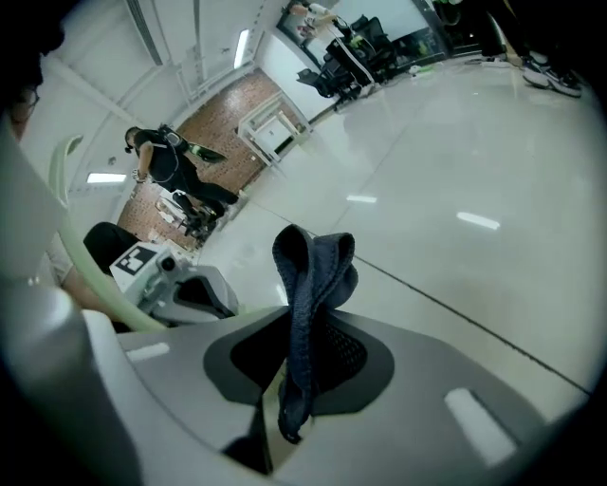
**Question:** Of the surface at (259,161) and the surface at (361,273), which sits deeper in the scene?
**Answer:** surface at (259,161)

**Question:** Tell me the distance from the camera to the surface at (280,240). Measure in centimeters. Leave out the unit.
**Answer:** 11

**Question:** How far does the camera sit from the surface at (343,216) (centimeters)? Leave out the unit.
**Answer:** 29

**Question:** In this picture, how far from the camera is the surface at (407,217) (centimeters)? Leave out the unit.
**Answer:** 19

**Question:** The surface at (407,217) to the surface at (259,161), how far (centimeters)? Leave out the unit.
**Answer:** 417

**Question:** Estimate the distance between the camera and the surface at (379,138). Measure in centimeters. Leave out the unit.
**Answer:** 38

